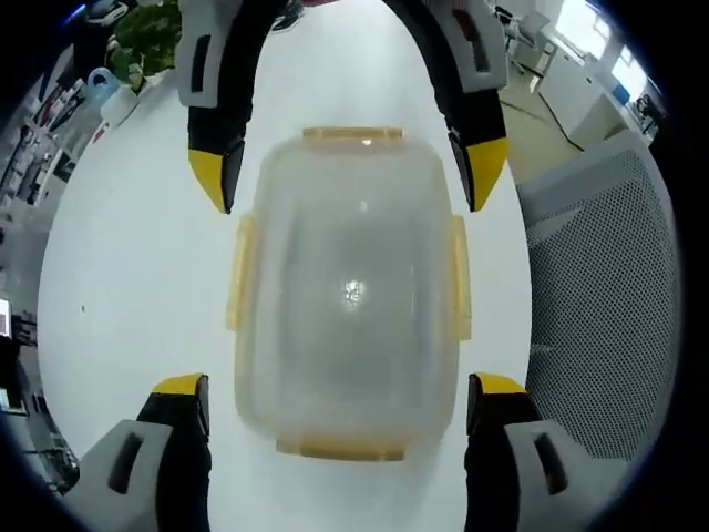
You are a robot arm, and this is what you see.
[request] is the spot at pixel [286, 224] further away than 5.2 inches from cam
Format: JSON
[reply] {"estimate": true}
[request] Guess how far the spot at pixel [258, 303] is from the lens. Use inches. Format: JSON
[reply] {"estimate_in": 7.0}
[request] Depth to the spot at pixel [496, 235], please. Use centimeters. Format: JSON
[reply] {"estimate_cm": 18.2}
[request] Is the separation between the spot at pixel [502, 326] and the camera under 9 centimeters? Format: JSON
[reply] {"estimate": false}
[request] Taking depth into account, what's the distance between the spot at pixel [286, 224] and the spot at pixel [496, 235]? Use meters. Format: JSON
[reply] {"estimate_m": 0.188}
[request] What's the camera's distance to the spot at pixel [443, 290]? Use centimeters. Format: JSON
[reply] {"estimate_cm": 17.4}
